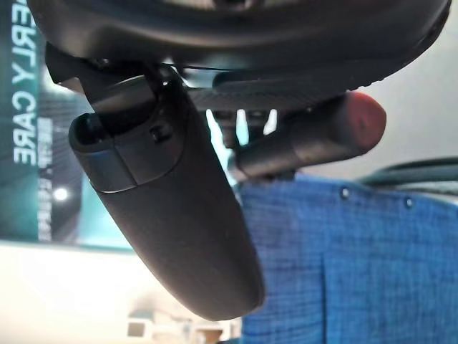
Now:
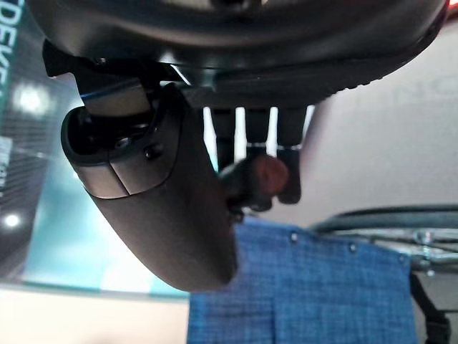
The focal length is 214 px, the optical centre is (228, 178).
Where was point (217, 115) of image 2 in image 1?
moved
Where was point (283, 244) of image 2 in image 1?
[333, 200]
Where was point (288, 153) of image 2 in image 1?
moved
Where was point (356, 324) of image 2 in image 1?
[408, 279]
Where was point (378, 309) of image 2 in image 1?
[433, 265]
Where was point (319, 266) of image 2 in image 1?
[370, 223]
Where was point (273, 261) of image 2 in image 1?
[322, 218]
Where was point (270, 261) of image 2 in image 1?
[318, 219]
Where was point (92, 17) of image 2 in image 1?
on the gripper
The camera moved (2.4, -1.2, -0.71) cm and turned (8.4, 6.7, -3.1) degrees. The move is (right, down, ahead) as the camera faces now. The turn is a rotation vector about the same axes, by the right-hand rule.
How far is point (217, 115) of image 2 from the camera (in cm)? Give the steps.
Same point in image 1: it moved, so can't triangulate
Depth ≈ 12.2 cm
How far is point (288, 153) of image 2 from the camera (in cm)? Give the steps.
Same point in image 1: it moved, so can't triangulate
Depth ≈ 12.9 cm
